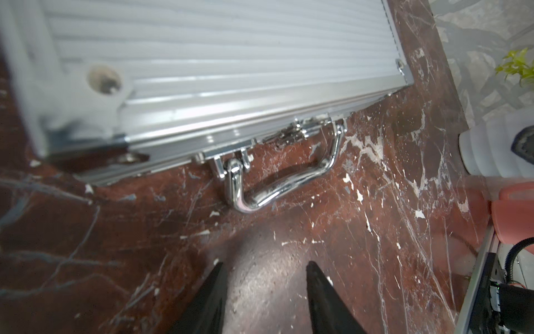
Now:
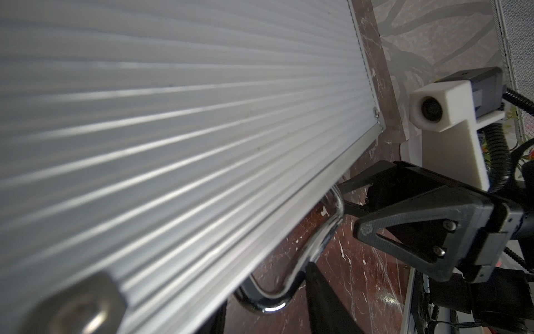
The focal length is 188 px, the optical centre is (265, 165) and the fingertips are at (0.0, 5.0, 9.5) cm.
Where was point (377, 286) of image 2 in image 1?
[416, 278]
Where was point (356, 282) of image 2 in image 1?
[385, 262]
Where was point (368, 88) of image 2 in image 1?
[392, 40]
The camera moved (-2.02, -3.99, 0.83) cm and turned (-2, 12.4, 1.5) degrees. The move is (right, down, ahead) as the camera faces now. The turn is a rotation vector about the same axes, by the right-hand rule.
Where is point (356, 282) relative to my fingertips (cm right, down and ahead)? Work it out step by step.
Same point in image 1: (385, 262)
Lens distortion: small
Corrected for the turn = (385, 262) rotated by (2, -12.4, -1.5) degrees = (335, 242)
Parallax in y = 242 - 282 = -40 px
Pixels from centre = 242 - 165 = 77 px
Depth = (focal length * move down - pixels from centre * move ahead) / parallax = (188 * (-3.99) - 77 * 0.83) / (-40) = (-750.12 - 63.91) / (-40) = -814.03 / (-40) = 20.4 cm
Right of the camera ≈ 9.9 cm
Down from the camera ≈ 11.9 cm
From the fingertips = (right, down, depth) - fingertips = (9.9, 11.9, 20.4) - (0.0, 5.0, 9.5) = (9.9, 6.9, 10.9) cm
Is that point where the fingertips would close? no
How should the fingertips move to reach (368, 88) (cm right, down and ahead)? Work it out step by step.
Same point in image 1: (392, 40)
Lens distortion: small
Corrected for the turn = (392, 40) rotated by (2, -12.4, -1.5) degrees = (339, 42)
Parallax in y = 42 - 88 = -46 px
Pixels from centre = 42 - 165 = -123 px
Depth = (focal length * move down - pixels from centre * move ahead) / parallax = (188 * (-3.99) - (-123) * 0.83) / (-46) = (-750.12 - (-102.09)) / (-46) = -648.03 / (-46) = 14.1 cm
Right of the camera ≈ 7.8 cm
Down from the camera ≈ -5.4 cm
From the fingertips = (right, down, depth) - fingertips = (7.8, -5.4, 14.1) - (0.0, 5.0, 9.5) = (7.8, -10.4, 4.6) cm
Is that point where the fingertips would close? no
